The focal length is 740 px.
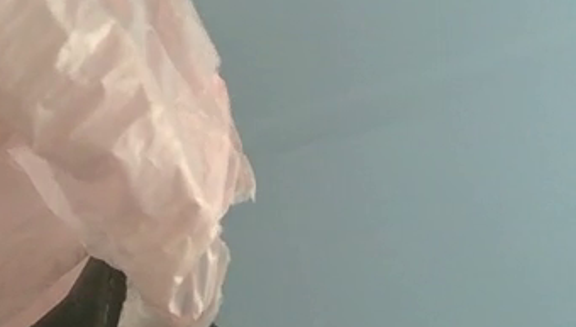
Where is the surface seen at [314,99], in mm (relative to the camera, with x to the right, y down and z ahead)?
(22, -63, 741)

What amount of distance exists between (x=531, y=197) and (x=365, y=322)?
0.178 metres

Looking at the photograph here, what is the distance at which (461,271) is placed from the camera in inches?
26.51

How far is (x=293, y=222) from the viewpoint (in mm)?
706

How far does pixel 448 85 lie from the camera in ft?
2.382

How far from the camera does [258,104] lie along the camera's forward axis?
2.456ft

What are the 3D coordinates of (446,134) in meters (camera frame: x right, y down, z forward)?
(0.139, -0.026, 0.712)

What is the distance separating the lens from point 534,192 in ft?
2.255

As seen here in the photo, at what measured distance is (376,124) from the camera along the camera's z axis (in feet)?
2.376

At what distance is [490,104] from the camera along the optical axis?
0.716m

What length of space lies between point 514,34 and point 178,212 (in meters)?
0.685

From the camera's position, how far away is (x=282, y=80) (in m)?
0.753

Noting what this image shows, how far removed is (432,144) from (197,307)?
626 mm

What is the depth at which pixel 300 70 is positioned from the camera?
0.754 meters

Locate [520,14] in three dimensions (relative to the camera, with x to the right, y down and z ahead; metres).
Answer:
(0.210, -0.139, 0.739)

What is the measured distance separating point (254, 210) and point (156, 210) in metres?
0.621
